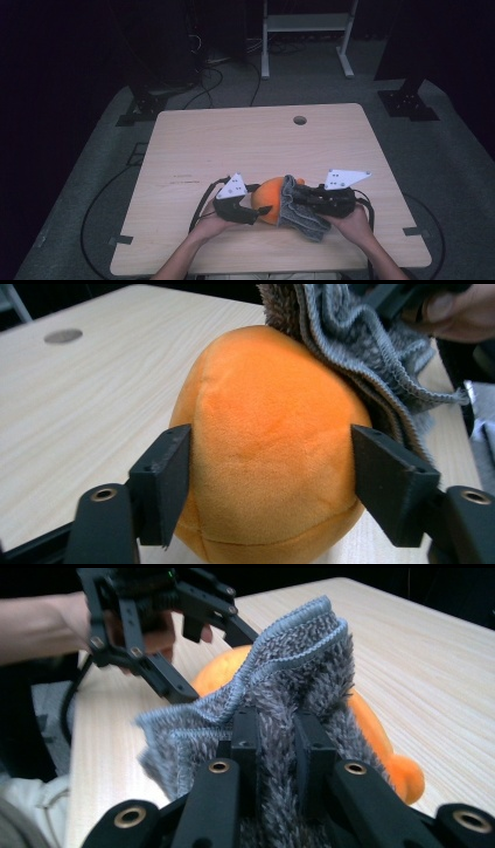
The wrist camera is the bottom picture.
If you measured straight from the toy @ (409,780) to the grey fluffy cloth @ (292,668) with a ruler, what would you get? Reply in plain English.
About 74 mm apart.
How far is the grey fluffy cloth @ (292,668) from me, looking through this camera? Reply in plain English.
Its depth is about 95 mm.
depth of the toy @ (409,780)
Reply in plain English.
It's 111 mm away.
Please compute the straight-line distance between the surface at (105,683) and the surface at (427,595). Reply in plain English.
approx 1564 mm
